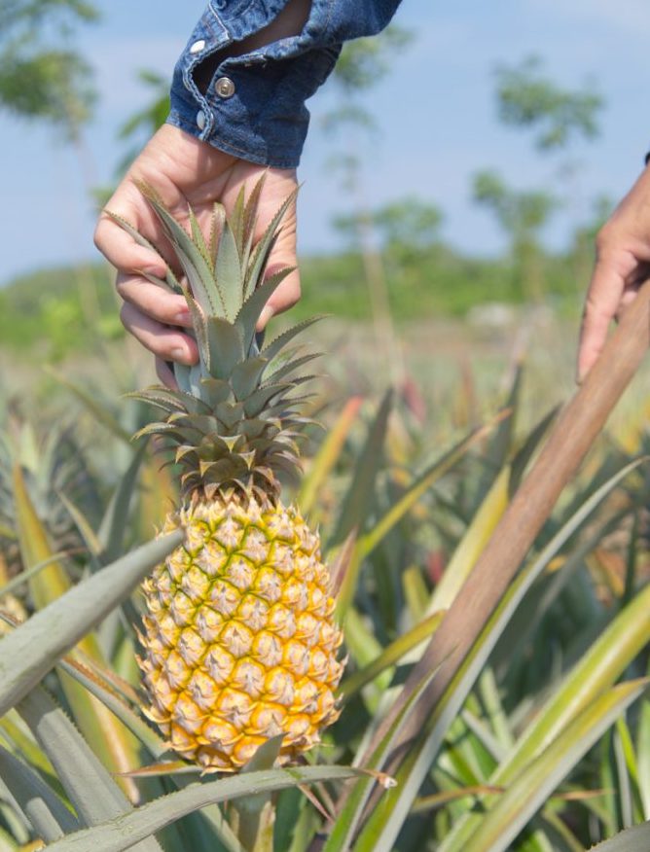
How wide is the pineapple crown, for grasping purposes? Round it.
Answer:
roughly 4 in
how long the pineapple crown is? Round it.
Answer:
roughly 6 in
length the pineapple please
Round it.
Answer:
roughly 12 in
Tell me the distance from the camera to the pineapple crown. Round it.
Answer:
roughly 30 in
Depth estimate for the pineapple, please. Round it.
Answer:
roughly 29 in
